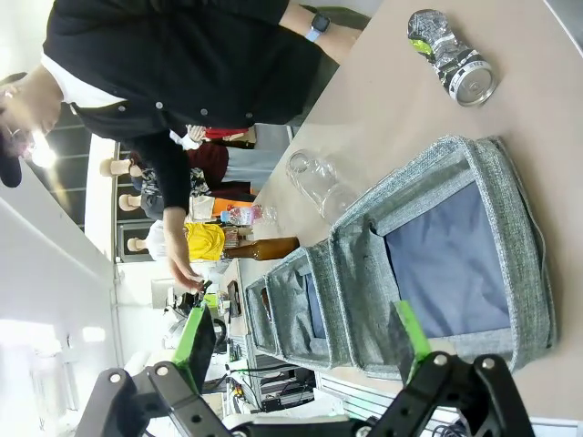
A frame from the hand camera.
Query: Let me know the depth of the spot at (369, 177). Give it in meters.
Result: 0.532 m
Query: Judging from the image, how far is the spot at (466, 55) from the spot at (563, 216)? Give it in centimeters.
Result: 18.2 cm
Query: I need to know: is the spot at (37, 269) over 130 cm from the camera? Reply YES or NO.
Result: YES
